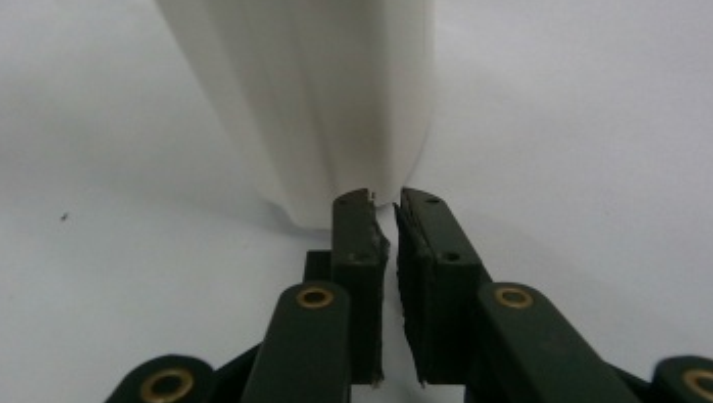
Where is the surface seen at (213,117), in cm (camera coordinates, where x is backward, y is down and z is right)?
(-15.6, -3.0, -5.1)

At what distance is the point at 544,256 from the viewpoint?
11.8 cm

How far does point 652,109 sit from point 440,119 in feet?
0.21

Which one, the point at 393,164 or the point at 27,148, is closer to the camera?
the point at 393,164

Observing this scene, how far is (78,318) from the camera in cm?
12.4

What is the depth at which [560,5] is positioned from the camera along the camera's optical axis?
0.540 feet

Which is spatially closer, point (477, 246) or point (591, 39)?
point (477, 246)

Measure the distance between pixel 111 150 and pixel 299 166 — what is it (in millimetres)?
91

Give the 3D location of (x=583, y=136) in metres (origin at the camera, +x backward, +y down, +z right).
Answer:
(-0.135, -0.020, 0.069)

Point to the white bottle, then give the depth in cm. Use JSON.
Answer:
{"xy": [309, 68], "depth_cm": 8.2}

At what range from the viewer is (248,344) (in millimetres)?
115

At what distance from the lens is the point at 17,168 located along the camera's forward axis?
0.511 feet

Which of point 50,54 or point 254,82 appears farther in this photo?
point 50,54

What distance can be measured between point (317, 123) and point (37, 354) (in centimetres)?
10.3

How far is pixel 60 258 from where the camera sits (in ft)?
0.44

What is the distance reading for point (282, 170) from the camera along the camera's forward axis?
10.7cm

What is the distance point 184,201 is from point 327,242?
50mm

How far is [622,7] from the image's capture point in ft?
0.53
